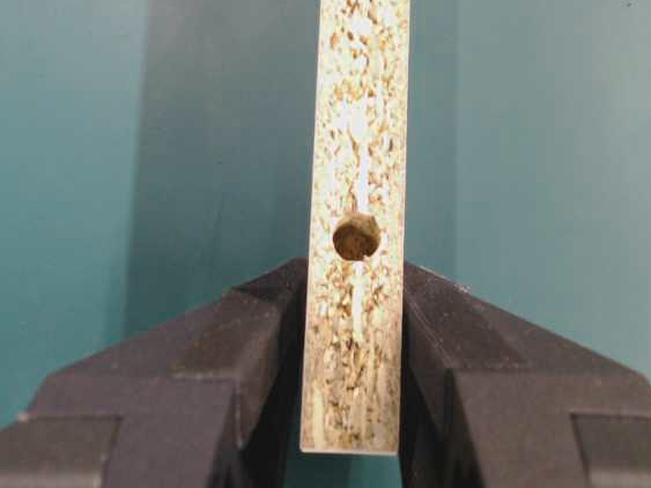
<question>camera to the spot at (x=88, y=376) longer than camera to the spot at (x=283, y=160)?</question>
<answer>No.</answer>
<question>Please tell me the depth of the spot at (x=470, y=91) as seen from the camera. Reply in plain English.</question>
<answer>Maybe 176 millimetres.</answer>
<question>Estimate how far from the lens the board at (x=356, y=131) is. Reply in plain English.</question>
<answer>I'd say 120 millimetres.</answer>
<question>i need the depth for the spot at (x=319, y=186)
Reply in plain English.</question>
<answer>Maybe 118 millimetres.</answer>
